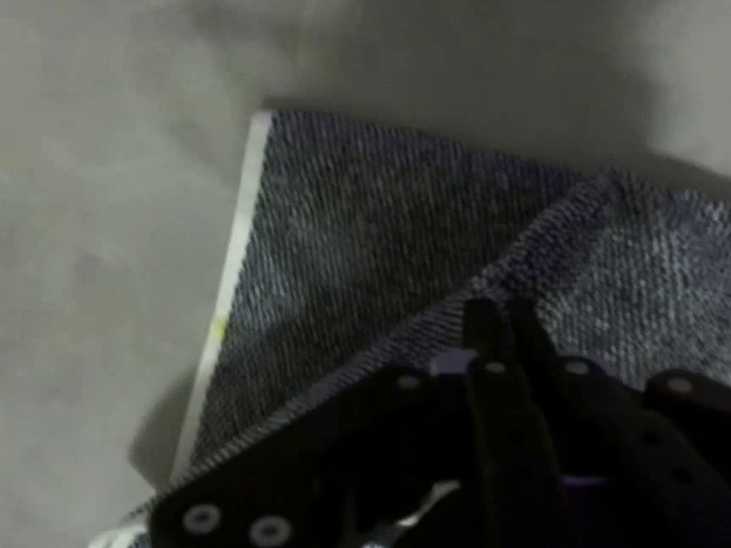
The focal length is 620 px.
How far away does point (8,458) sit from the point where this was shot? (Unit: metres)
Estimated at 0.344 metres.
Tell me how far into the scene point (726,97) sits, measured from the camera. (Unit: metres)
Looks like 0.243 metres.
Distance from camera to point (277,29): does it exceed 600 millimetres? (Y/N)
N.
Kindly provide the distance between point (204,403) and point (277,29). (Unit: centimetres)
Estimated: 17.9 centimetres.
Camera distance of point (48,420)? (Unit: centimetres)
Its depth is about 33.4 centimetres.
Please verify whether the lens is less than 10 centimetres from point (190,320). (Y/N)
N.
